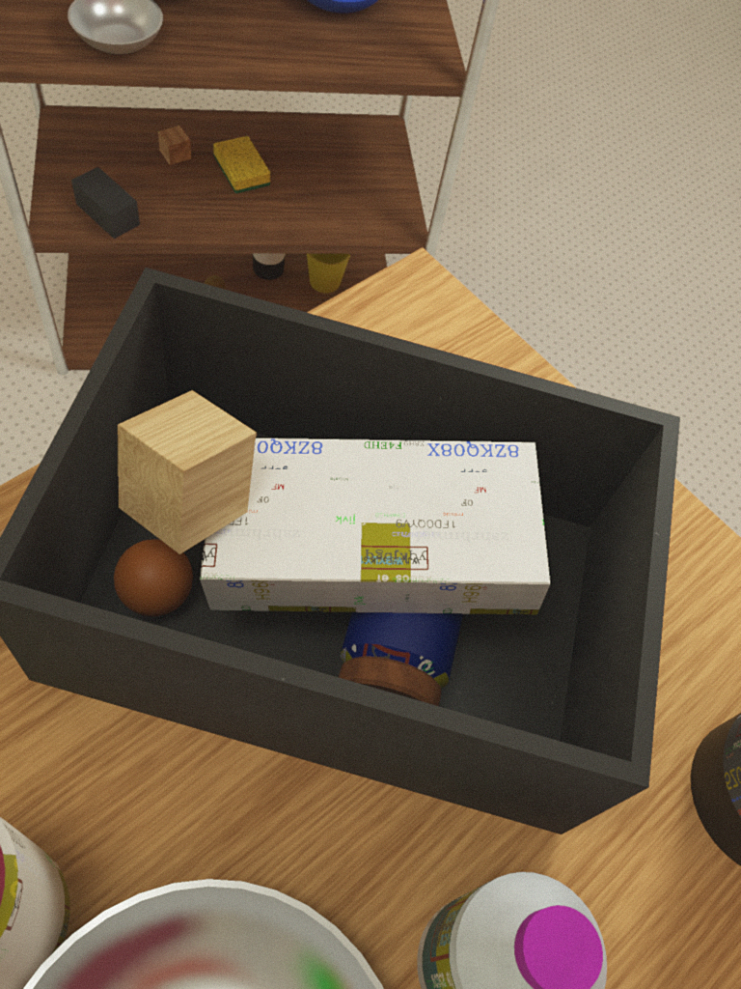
the box at (x=384, y=529) real width (centimeters): 9.0
the block at (x=184, y=469) span across (centimeters): 7.7
the box at (x=384, y=529) long side (centimeters): 15.8
foreground pick, the bottle at (x=513, y=939) vs the ball: bottle
